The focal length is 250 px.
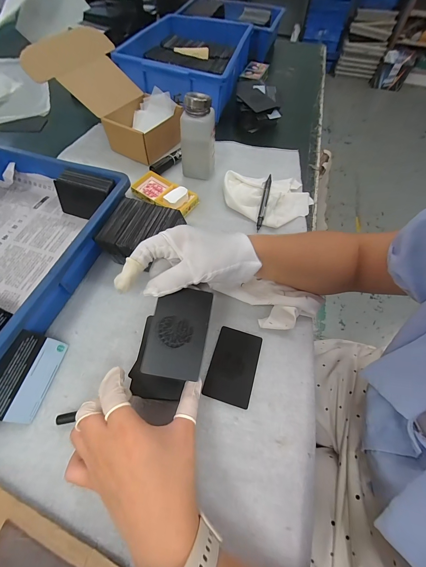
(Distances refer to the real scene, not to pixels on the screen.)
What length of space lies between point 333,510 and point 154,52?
0.960 meters

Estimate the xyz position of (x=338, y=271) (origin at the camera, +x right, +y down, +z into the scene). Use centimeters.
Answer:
(16.1, -1.5, 31.5)

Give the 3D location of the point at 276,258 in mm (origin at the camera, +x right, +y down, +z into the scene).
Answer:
(73, -29, 282)

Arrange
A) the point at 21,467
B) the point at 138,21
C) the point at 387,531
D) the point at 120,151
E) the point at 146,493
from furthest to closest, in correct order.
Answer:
1. the point at 138,21
2. the point at 120,151
3. the point at 21,467
4. the point at 387,531
5. the point at 146,493

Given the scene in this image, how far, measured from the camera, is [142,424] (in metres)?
0.194

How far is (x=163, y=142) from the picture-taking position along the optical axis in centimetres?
45.5

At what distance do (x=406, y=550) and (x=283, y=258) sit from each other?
25.8cm

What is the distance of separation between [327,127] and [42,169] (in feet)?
7.240

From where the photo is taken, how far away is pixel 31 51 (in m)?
0.388

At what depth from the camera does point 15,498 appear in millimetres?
223

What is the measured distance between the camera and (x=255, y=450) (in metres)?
0.252

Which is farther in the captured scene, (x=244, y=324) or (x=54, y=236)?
(x=54, y=236)

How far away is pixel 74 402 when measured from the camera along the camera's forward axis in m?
0.268

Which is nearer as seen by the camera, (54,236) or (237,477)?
(237,477)

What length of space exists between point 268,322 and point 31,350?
0.902 feet

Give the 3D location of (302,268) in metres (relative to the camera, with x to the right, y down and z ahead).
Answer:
(0.108, -0.019, 0.297)

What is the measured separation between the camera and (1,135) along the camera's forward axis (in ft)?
1.699

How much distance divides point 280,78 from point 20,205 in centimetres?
79.0

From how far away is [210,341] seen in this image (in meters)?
0.308

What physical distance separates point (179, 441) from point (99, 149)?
0.522 metres

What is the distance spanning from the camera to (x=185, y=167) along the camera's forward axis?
445 millimetres

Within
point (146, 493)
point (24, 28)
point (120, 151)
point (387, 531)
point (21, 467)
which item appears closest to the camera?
point (146, 493)

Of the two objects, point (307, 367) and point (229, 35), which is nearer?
point (307, 367)
